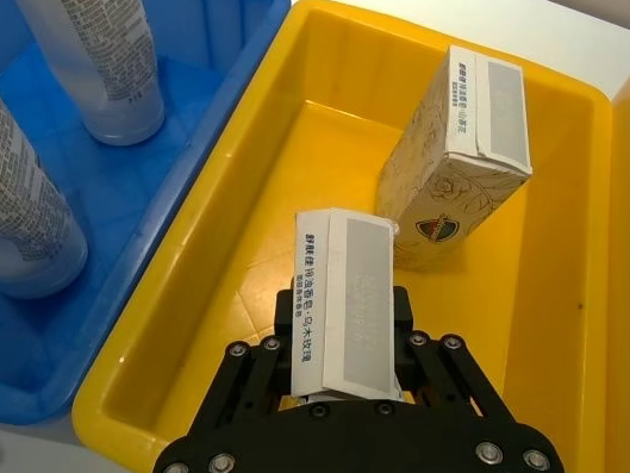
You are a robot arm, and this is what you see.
What depth would a depth sensor at the camera report for pixel <174, 293>? Roughly is fine.
7 inches.

In this picture, how far from the camera is pixel <334, 410>? Roughly is fine.
5 inches.

Say how much deeper pixel <330, 128> sits than pixel <194, 353>. Roughly is fine.
3 inches.

